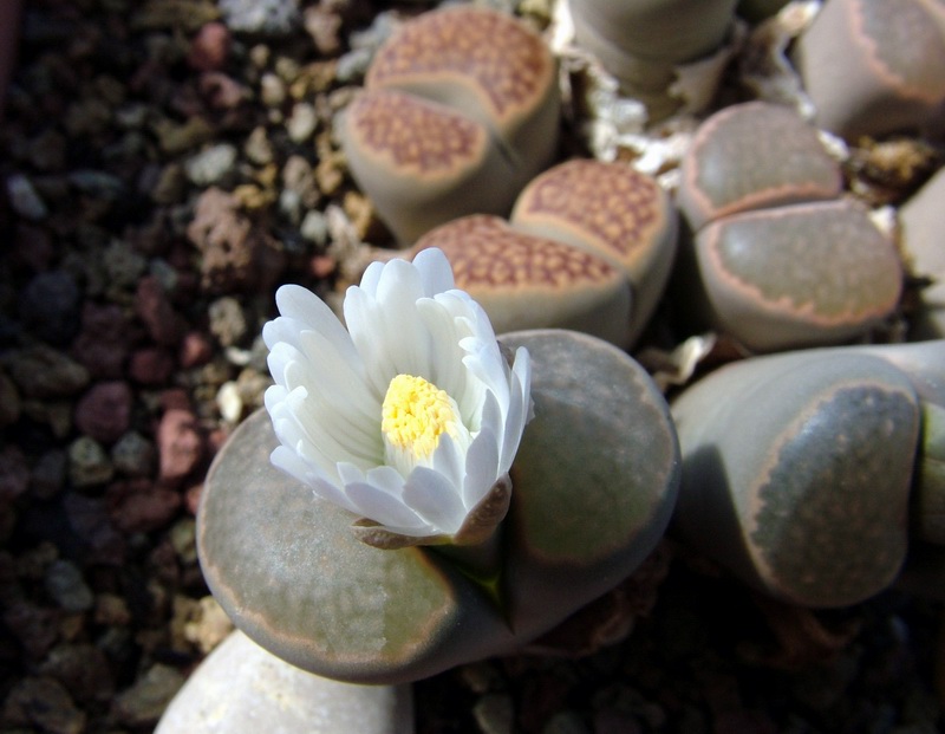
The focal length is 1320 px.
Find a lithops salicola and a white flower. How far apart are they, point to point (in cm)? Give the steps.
Lithops salicola: at (424, 588), depth: about 8.0 cm
White flower: at (399, 403), depth: about 7.7 cm
Gap across the image: about 1.1 cm
Depth gap = 8.0 - 7.7 = 0.3 cm
Total distance = sqrt(gap across the image^2 + depth gap^2) = sqrt(1.1^2 + 0.3^2) = 1.1 cm
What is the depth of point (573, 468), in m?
0.08
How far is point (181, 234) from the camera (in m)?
0.12
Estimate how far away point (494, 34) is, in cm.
11.5
